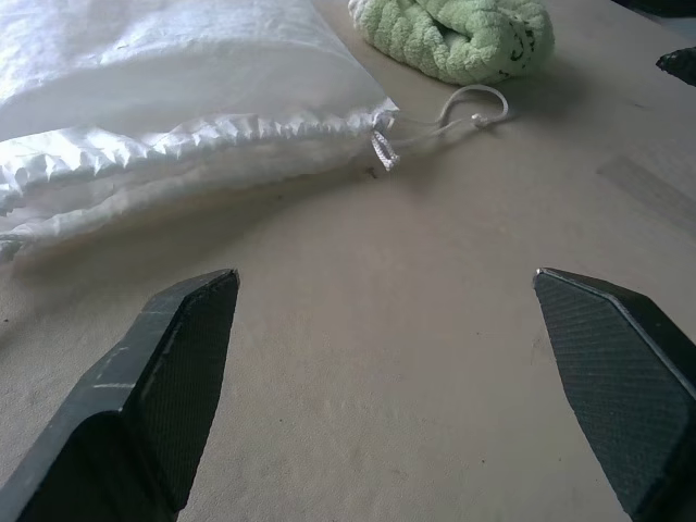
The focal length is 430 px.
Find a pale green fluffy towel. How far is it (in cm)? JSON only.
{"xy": [462, 42], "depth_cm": 30.0}
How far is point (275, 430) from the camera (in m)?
0.160
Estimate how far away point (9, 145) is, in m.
0.159
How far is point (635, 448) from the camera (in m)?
0.068
